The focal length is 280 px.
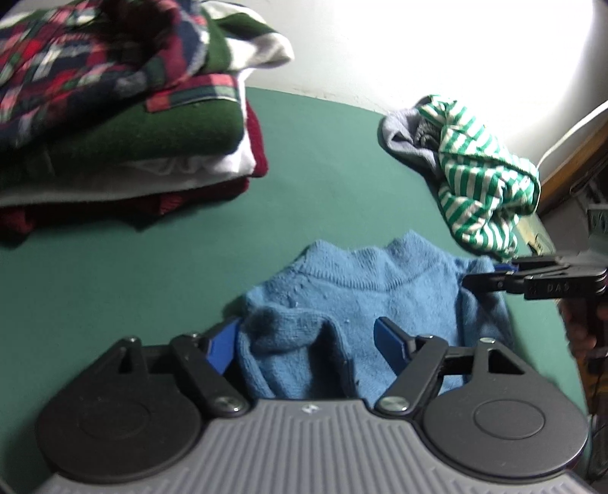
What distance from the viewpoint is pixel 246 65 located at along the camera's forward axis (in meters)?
0.15

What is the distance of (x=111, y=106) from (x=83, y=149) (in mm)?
25

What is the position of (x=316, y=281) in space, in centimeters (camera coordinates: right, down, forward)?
(0.2, 1.8, 18.5)

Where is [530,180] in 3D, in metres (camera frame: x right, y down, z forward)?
(0.282, -0.095, 0.280)

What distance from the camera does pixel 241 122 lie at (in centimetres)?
14.0

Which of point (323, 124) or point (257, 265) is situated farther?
point (323, 124)

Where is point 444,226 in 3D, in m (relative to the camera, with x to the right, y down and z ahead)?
(0.160, -0.033, 0.319)

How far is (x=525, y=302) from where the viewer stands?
1.079 feet

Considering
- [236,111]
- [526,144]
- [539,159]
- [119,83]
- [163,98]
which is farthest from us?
[539,159]

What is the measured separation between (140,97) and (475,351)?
0.589ft

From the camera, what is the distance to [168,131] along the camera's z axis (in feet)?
0.38

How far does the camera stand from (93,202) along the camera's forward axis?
5.49 inches

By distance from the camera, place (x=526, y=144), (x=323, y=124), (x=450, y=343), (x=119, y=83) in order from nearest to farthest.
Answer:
(x=119, y=83) → (x=450, y=343) → (x=323, y=124) → (x=526, y=144)

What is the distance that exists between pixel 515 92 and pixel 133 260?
759 millimetres

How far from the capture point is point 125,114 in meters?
0.10

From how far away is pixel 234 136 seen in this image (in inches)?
5.53

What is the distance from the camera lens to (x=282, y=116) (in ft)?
0.99

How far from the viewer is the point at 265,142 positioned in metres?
0.26

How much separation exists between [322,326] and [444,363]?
0.223ft

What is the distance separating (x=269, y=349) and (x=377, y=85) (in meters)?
0.42

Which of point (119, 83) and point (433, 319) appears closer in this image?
point (119, 83)

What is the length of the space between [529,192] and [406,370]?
1.105ft

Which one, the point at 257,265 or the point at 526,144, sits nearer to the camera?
the point at 257,265
